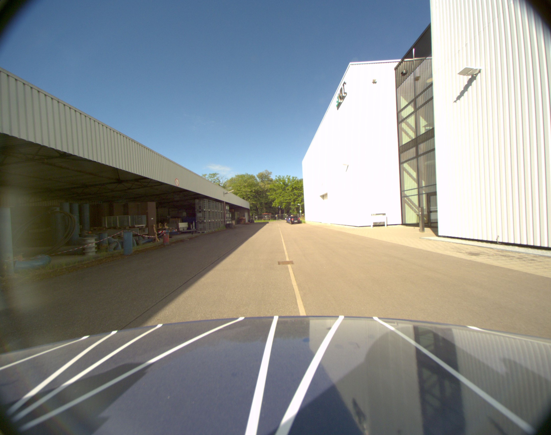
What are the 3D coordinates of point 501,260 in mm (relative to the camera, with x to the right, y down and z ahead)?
(6249, 1128, 5373)

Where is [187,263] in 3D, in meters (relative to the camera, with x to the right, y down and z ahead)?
(-3.24, 1.62, 7.06)

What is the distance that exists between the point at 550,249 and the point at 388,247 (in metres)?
4.05

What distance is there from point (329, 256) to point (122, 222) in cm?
1176

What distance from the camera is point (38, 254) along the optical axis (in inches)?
326

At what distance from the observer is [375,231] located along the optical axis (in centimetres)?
1468

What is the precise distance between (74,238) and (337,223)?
21.6 meters

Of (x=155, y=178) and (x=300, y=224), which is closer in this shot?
(x=155, y=178)

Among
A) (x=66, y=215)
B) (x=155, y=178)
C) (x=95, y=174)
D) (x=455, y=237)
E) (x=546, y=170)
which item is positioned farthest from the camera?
(x=95, y=174)

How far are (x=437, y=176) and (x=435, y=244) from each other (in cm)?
291

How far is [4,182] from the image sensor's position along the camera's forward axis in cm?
1290

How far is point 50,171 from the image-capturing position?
12061 mm

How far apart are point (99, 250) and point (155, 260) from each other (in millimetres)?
3694

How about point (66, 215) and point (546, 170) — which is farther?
point (66, 215)

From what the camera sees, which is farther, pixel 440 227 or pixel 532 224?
pixel 440 227

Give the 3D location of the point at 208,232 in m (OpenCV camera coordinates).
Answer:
(-7.05, 1.31, 20.07)

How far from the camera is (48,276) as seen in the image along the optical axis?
582 centimetres

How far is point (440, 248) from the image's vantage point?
7279 millimetres

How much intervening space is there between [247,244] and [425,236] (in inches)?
393

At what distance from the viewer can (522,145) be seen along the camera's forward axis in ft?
18.2

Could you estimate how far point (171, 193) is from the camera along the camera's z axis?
23663mm

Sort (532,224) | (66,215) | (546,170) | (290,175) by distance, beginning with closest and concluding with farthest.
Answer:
(546,170) < (532,224) < (66,215) < (290,175)

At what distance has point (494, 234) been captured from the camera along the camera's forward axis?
6.34 metres
